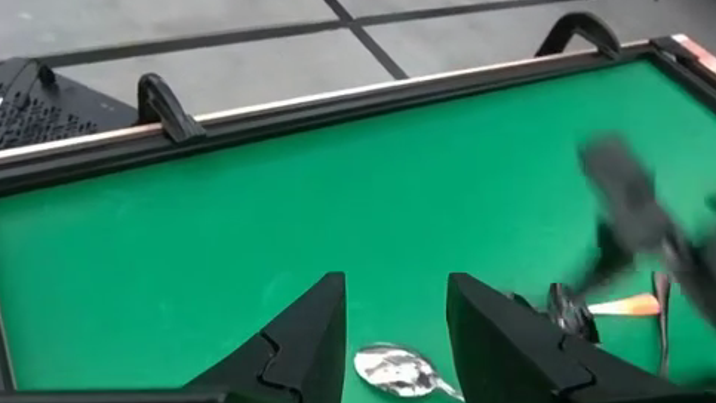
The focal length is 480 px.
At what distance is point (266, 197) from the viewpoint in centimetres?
37.5

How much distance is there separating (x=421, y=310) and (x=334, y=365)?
273 mm

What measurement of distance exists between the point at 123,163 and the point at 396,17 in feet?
7.01

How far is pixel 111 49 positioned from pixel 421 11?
1.44m

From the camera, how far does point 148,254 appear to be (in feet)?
1.05

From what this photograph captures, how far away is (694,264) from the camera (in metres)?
0.22

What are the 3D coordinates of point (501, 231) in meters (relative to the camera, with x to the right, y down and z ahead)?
(0.124, 0.026, 0.416)

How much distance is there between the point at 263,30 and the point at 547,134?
5.447ft

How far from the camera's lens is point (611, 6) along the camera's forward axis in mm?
3040

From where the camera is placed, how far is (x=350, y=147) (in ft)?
1.43

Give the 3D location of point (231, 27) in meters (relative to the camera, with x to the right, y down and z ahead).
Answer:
(-0.503, -0.693, 1.915)

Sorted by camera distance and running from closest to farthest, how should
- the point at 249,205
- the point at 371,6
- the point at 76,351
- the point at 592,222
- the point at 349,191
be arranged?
1. the point at 76,351
2. the point at 249,205
3. the point at 349,191
4. the point at 592,222
5. the point at 371,6

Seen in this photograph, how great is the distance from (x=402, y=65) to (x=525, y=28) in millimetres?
935

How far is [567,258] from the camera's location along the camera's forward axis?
0.42 metres

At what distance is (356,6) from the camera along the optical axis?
2250mm

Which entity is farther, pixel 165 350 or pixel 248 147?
pixel 248 147

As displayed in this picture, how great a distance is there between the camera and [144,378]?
0.27m

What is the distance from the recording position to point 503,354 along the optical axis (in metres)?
0.07

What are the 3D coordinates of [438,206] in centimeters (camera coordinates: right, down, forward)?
(6.9, 0.5, 41.7)

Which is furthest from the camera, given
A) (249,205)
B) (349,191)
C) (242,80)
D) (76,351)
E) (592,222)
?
(242,80)

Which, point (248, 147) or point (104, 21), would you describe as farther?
point (104, 21)

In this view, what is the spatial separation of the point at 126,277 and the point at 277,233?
0.11 metres

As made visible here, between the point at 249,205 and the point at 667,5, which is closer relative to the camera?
the point at 249,205
